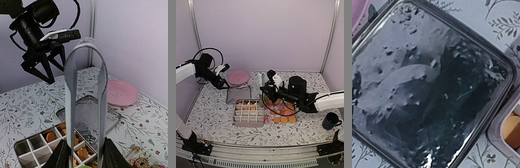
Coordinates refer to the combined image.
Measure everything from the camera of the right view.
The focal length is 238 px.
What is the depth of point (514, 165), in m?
0.271
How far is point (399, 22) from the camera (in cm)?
29.0
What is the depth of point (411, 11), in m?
0.295
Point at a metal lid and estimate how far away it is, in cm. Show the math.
Pixel: (416, 93)
Endpoints: (371, 147), (463, 24)
Size in the image = √((463 − 371)² + (147 − 24)²) = 154 px
Physical size ≈ 18.8 cm
Depth = focal length × physical size / size in the image = 238 × 18.8 / 154 = 29.1 cm
